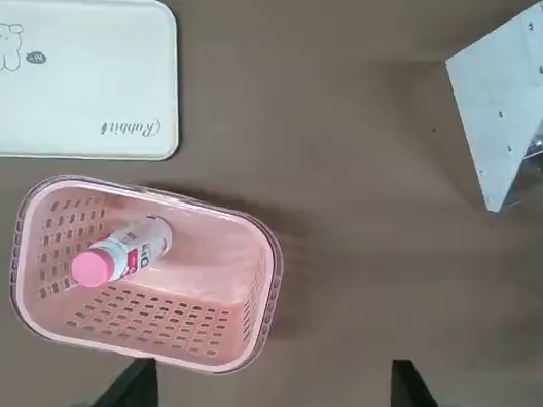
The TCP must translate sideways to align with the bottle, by 0.193 m left.
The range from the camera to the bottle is 0.443 m.
